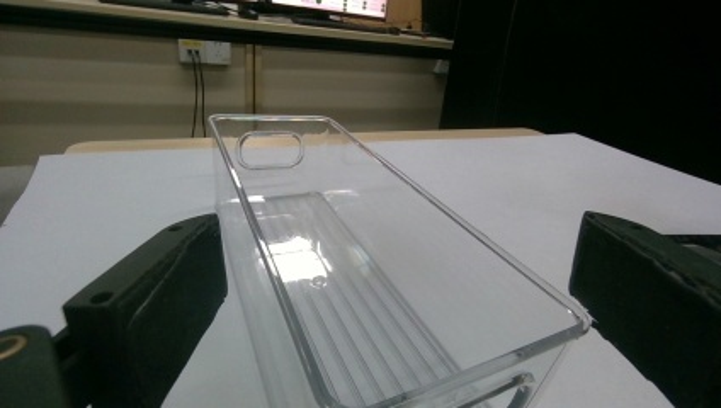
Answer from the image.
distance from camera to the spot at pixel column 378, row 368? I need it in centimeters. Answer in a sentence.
Judging by eye, the spot at pixel column 378, row 368 is 18.3 centimetres from the camera.

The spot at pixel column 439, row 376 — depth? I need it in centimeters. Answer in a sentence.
The camera is separated from the spot at pixel column 439, row 376 by 18.3 centimetres.

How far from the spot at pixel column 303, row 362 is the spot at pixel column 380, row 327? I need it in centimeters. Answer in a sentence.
The straight-line distance between the spot at pixel column 380, row 327 and the spot at pixel column 303, row 362 is 12.0 centimetres.

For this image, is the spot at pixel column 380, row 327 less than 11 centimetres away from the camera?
no

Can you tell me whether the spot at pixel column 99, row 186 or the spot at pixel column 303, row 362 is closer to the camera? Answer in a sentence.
Between the spot at pixel column 99, row 186 and the spot at pixel column 303, row 362, the one more in the foreground is the spot at pixel column 303, row 362.

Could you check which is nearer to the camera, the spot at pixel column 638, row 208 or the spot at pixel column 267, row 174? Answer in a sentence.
In the depth comparison of the spot at pixel column 638, row 208 and the spot at pixel column 267, row 174, the closer one is the spot at pixel column 267, row 174.

